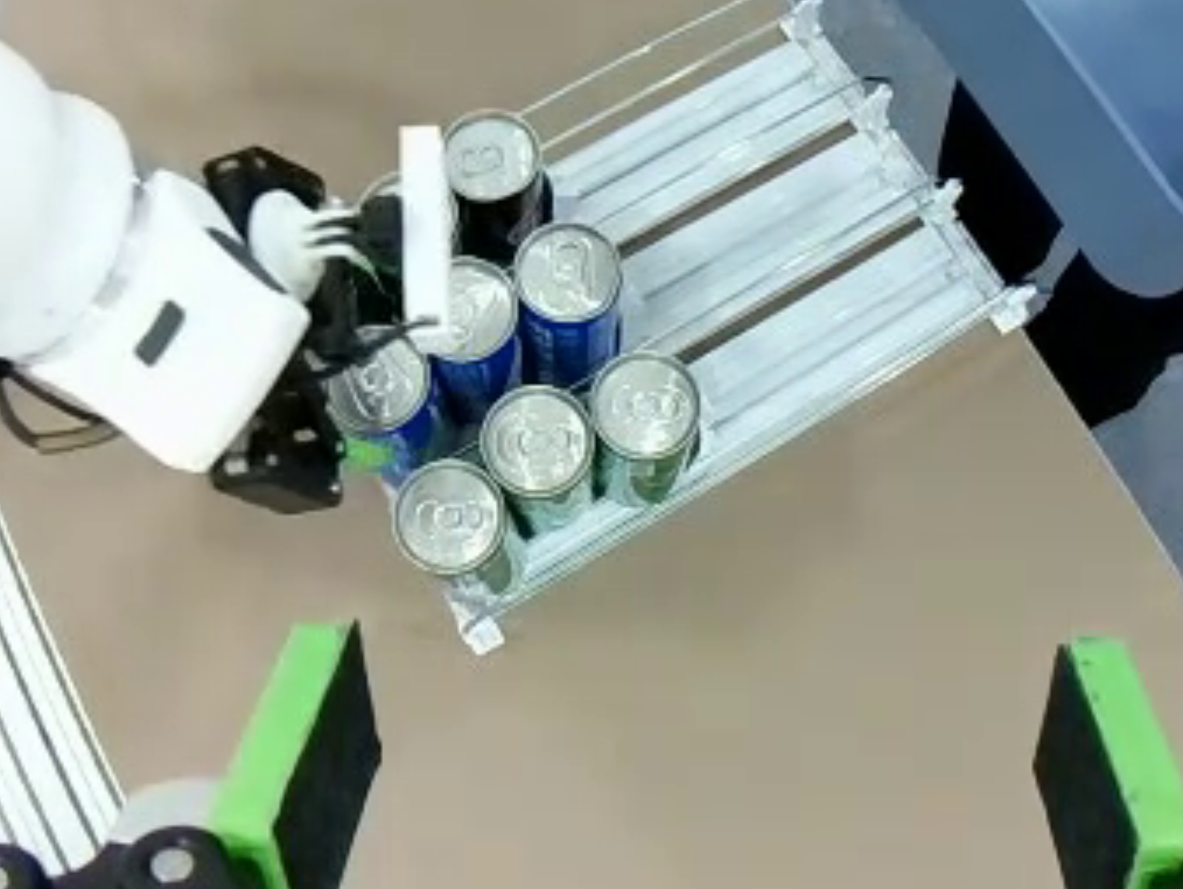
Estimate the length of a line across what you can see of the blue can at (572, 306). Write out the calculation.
Physical span ~ 4.4 cm
Endpoints: (523, 306), (617, 306)
Apparent span = 617 - 523 = 94 px
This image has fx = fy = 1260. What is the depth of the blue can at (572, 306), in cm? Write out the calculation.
Depth = focal length * physical span / apparent span = 1260 * 4.4 / 94 = 59.0 cm
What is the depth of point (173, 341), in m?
0.367
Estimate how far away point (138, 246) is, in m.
0.364
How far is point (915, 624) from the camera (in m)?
0.691
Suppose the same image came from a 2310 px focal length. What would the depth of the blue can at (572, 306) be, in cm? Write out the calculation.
Depth = focal length * physical span / apparent span = 2310 * 4.4 / 94 = 108.1 cm
